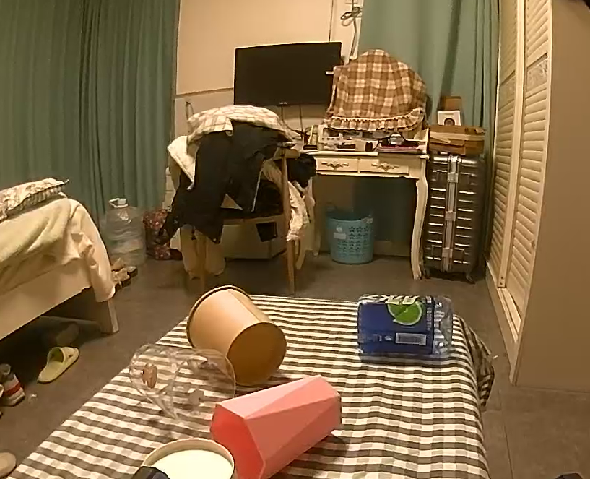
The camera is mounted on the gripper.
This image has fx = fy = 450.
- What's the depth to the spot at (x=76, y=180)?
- 11.8 feet
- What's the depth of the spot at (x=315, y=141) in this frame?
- 8.8 feet
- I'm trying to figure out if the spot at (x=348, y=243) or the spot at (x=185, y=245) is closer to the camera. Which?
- the spot at (x=185, y=245)
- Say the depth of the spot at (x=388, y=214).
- 9.1 feet
